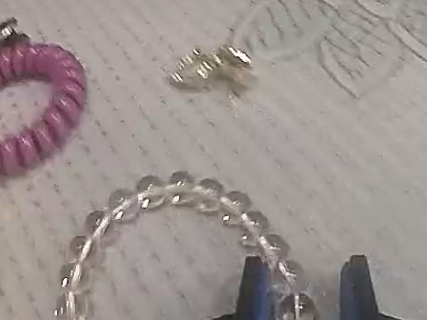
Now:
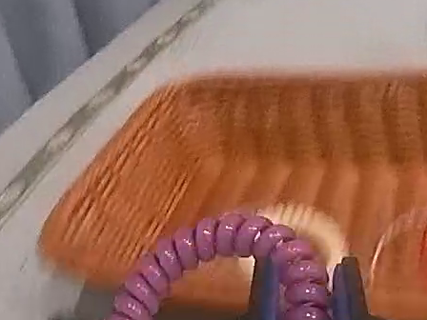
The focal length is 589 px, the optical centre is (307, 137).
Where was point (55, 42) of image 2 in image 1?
out of view
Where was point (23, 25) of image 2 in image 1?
out of view
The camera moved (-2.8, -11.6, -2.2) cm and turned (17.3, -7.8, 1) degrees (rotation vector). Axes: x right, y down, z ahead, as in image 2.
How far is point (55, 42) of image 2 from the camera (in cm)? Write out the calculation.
Match in image 1: out of view, so can't triangulate
Estimated depth ≈ 78.0 cm
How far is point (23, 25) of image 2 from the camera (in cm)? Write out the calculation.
Match in image 1: out of view, so can't triangulate
Estimated depth ≈ 74.3 cm
